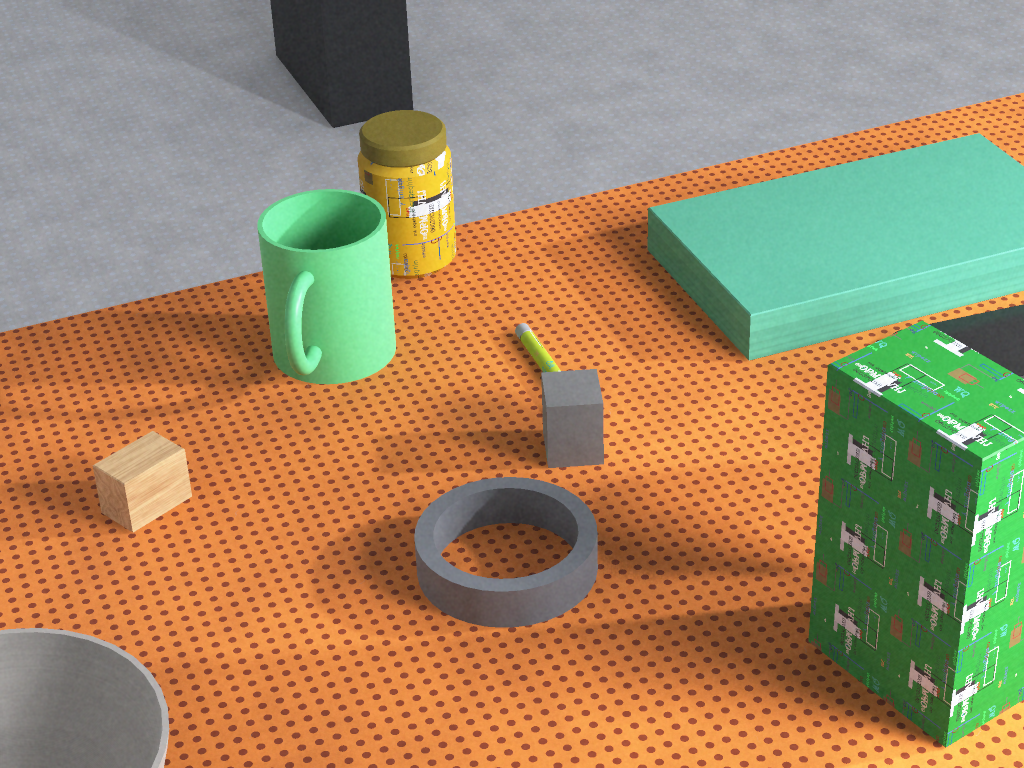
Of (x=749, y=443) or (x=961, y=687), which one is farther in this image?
(x=749, y=443)

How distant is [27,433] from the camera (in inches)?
45.34

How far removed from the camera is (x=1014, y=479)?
842 millimetres

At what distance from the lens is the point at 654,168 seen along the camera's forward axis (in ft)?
9.102

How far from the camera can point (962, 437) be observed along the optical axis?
0.834 metres

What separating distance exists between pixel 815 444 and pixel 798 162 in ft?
1.130

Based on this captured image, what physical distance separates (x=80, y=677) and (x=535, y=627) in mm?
228

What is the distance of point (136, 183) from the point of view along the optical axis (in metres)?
2.788

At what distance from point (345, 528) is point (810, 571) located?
25.2 centimetres

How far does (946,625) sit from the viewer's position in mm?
881

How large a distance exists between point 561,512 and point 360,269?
207 millimetres

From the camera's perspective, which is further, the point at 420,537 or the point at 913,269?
the point at 913,269

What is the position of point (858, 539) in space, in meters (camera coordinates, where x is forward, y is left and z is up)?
(0.913, -0.162, -0.073)

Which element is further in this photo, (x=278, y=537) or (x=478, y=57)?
(x=478, y=57)

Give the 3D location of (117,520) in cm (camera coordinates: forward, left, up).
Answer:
(107.6, 21.7, -7.5)

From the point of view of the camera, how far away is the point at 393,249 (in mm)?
1266

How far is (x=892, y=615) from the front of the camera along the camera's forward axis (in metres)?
0.912

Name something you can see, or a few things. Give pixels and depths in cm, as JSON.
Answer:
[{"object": "mug", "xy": [328, 287], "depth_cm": 114.6}]
